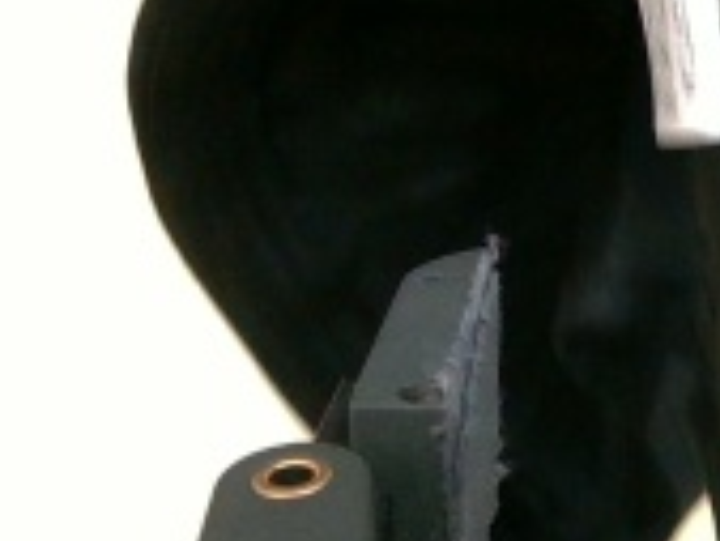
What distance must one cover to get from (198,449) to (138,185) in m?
0.129

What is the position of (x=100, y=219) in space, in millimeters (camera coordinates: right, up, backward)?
(-97, 20, -390)

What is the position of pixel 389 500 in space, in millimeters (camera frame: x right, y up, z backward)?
(3, -19, -76)

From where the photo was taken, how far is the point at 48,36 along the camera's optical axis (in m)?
0.471

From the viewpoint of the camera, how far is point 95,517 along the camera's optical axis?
307mm

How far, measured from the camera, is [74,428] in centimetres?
33.0

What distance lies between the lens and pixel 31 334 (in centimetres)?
35.8

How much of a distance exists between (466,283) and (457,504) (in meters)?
0.026

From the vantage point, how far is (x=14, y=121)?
434 mm

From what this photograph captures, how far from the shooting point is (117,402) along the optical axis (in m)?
0.333

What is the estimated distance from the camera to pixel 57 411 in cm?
33.6

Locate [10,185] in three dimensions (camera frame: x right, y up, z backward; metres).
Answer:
(-0.136, 0.034, -0.410)

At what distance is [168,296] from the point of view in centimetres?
35.9

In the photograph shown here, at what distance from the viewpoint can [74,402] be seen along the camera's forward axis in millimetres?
336
